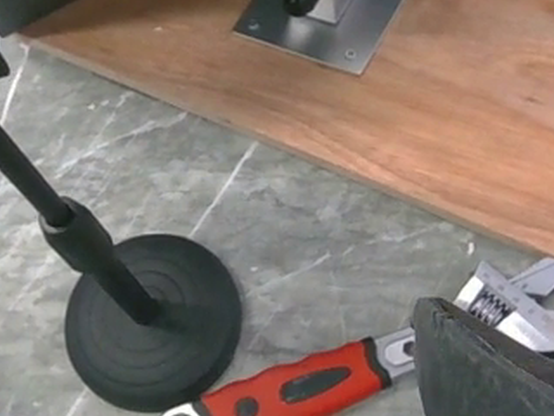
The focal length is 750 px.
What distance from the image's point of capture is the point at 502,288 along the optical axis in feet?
1.394

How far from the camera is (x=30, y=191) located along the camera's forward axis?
0.986ft

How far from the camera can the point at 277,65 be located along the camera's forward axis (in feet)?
1.696

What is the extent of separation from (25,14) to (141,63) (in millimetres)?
96

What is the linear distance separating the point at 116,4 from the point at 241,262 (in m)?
0.232

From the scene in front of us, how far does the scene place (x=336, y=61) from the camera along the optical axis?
19.98 inches

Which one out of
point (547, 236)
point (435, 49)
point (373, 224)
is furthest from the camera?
point (435, 49)

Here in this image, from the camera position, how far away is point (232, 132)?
513mm

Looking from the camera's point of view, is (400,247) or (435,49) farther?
(435,49)

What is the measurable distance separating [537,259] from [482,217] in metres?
0.038

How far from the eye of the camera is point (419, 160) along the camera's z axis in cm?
47.2

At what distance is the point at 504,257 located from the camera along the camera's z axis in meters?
0.448

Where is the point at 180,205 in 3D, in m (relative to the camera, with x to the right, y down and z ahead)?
(-0.064, -0.002, 0.494)

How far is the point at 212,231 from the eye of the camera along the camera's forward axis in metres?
0.482

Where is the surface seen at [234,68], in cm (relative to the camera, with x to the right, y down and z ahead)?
(-3.0, -9.7, 52.2)

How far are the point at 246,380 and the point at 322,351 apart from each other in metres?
0.048

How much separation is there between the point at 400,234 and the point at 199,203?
130mm

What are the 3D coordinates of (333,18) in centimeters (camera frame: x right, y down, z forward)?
(3.7, -12.7, 51.1)

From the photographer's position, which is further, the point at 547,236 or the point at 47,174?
the point at 47,174

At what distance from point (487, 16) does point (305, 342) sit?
0.813 feet

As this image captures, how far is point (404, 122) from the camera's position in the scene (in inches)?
19.07

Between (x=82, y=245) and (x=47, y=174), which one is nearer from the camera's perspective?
(x=82, y=245)

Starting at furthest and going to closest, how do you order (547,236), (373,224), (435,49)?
1. (435,49)
2. (373,224)
3. (547,236)
